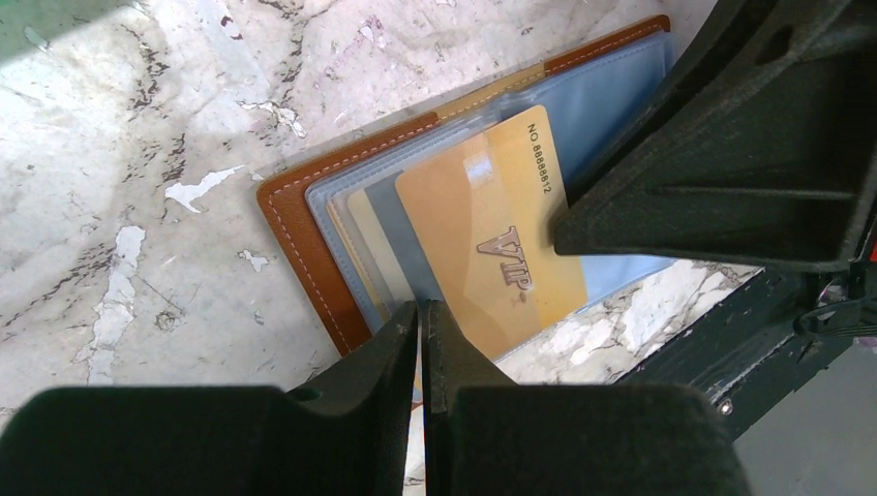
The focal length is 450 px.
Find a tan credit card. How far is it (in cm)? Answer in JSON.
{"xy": [482, 195], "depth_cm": 14.4}
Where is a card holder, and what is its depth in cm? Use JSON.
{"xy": [281, 198], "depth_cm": 12.8}
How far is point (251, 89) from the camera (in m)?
0.12
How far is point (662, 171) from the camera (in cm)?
13.3
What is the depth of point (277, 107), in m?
0.12
